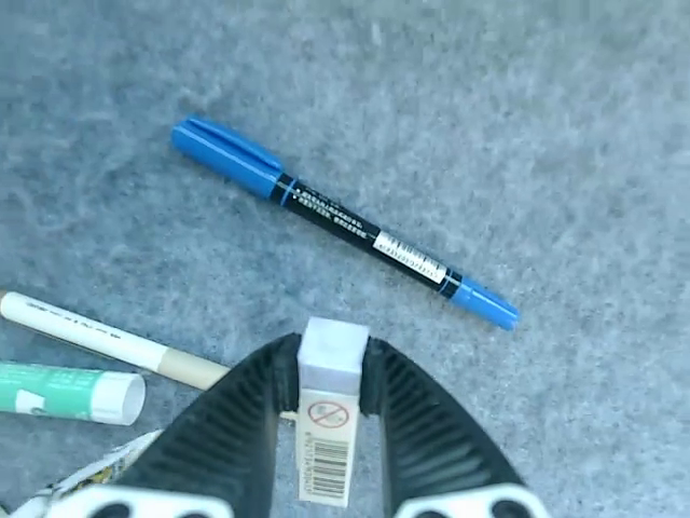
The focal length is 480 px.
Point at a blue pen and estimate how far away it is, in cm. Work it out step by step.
Pixel: (340, 220)
Opposite edges: (177, 125), (518, 318)
Size in the image = √((518 - 177)² + (318 - 125)²) = 392 px
Physical size ≈ 14.2 cm
Distance from the camera = focal length × physical size / size in the image = 480 × 14.2 / 392 = 17.4 cm
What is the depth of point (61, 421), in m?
0.206
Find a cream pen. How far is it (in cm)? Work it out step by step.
Pixel: (102, 337)
Opposite edges: (105, 355), (115, 328)
Size in the image = √((115 - 105)² + (355 - 328)²) = 29 px
Physical size ≈ 1.1 cm
Distance from the camera = focal length × physical size / size in the image = 480 × 1.1 / 29 = 18.2 cm
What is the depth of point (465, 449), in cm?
8.8
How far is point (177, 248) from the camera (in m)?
0.190
